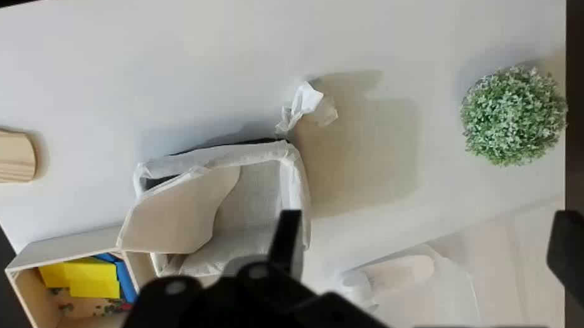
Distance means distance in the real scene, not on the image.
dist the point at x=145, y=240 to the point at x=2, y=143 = 206 millimeters
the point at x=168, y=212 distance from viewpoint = 528 millimeters
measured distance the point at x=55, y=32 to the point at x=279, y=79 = 248 millimeters
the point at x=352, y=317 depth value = 90 millimeters
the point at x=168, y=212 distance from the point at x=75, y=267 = 171 millimeters
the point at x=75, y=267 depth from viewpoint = 603 millimeters
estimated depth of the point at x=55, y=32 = 538 millimeters
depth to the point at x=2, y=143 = 563 millimeters
